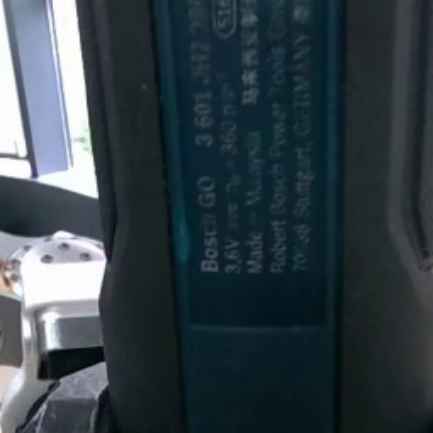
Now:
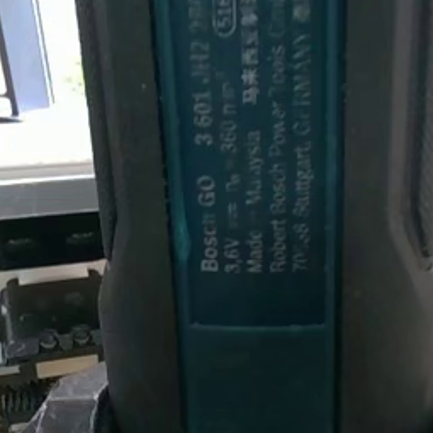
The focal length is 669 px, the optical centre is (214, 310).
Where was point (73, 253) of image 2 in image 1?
hidden
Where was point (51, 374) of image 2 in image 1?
out of view
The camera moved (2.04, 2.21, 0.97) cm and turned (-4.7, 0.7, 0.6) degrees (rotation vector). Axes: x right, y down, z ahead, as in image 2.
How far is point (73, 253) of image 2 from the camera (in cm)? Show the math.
In image 1: hidden, so can't triangulate
Depth ≈ 18.7 cm
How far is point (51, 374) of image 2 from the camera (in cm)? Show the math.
In image 1: out of view, so can't triangulate
Depth ≈ 18.3 cm
